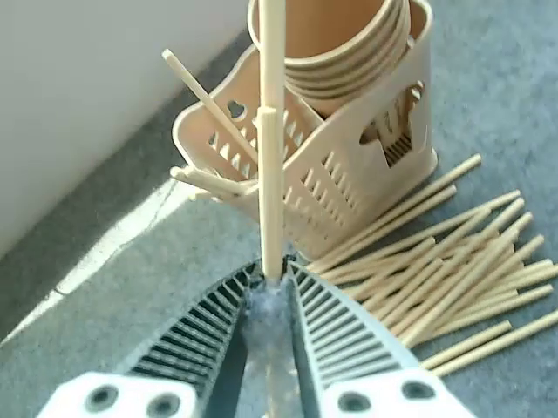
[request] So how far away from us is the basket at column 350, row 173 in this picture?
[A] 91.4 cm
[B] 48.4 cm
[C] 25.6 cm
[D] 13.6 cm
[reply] [C] 25.6 cm
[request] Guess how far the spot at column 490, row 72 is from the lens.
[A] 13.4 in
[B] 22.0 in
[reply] [A] 13.4 in
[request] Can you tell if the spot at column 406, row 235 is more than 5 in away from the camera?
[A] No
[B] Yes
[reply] [B] Yes
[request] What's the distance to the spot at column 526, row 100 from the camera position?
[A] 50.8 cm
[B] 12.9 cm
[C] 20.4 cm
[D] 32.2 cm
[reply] [D] 32.2 cm
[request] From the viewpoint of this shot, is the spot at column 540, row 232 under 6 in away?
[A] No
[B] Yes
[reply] [A] No
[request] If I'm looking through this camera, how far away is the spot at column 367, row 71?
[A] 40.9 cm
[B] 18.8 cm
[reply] [B] 18.8 cm
